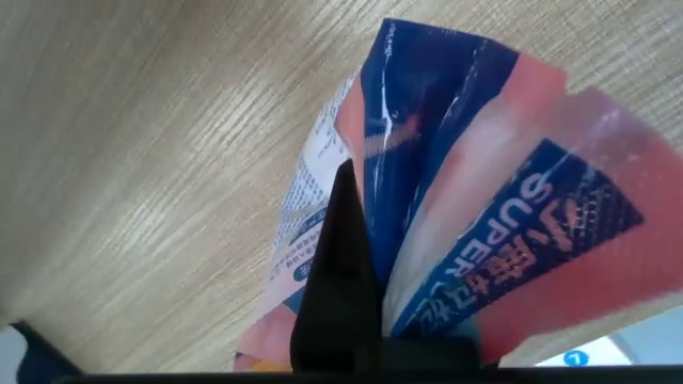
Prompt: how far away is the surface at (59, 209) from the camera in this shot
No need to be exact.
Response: Its depth is about 25 centimetres.

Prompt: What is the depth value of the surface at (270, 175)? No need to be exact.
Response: Maybe 20 centimetres.

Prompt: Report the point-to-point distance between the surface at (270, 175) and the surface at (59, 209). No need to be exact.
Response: Straight line: 17 centimetres.

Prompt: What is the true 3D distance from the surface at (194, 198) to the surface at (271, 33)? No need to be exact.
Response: It's about 11 centimetres.

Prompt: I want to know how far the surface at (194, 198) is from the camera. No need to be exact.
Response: Depth: 22 centimetres.

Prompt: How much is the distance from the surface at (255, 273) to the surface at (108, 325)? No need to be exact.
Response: They're about 15 centimetres apart.

